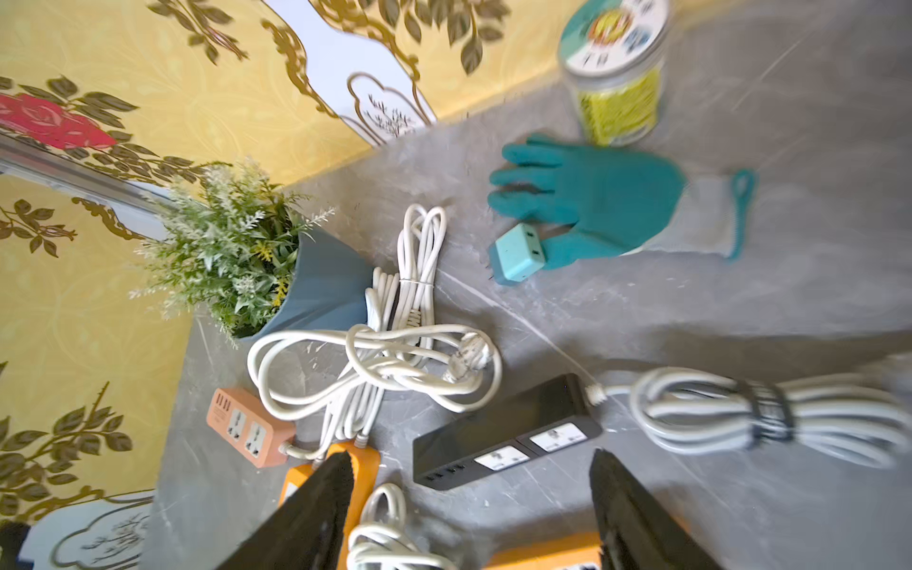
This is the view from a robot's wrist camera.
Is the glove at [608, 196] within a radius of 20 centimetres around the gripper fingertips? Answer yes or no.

no

